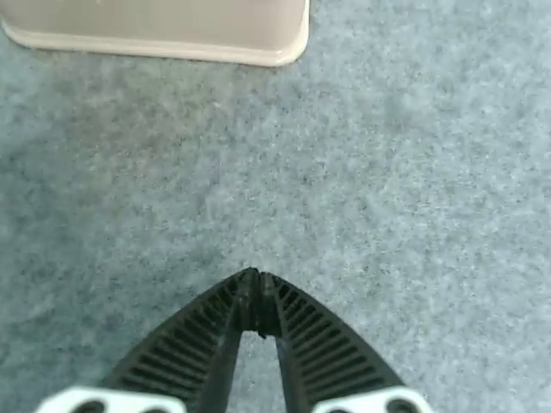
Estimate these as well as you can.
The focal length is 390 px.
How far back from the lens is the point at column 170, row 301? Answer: 15 cm
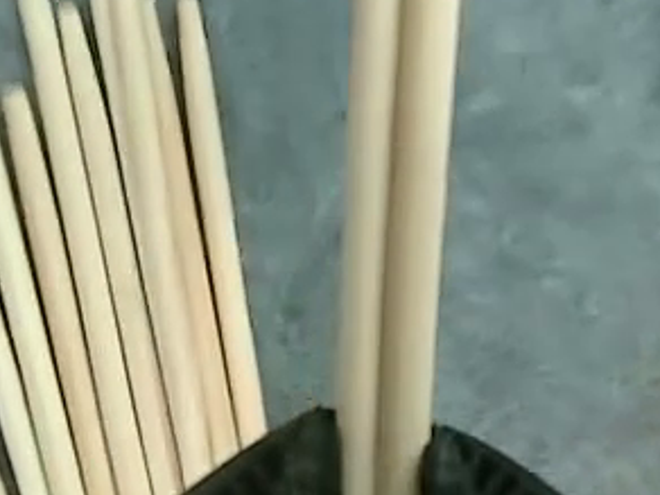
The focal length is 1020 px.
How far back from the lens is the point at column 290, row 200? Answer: 20 cm
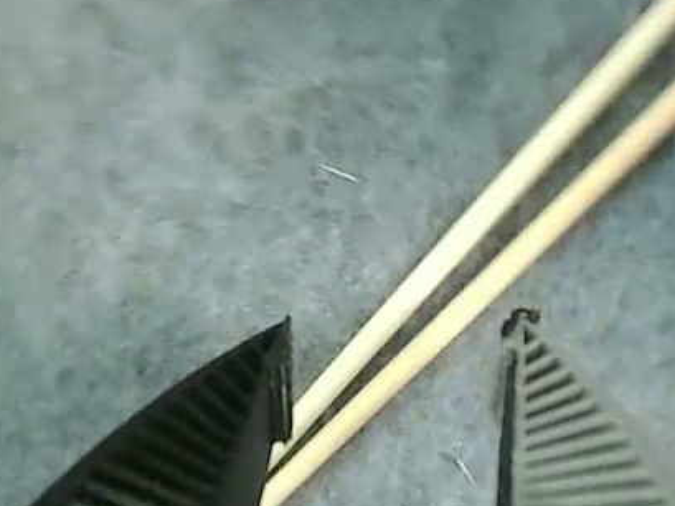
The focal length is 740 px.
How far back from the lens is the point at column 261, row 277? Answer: 16 cm
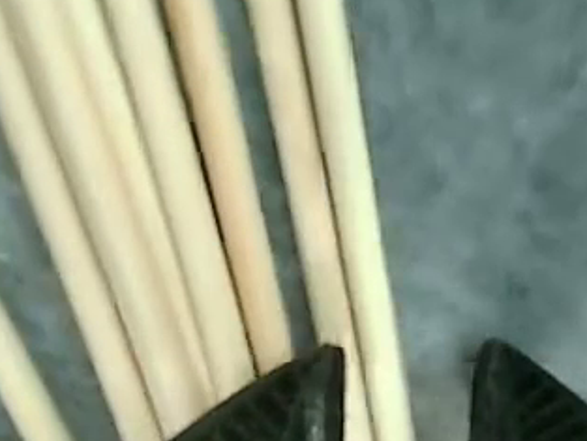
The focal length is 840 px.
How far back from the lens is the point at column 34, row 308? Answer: 13 cm
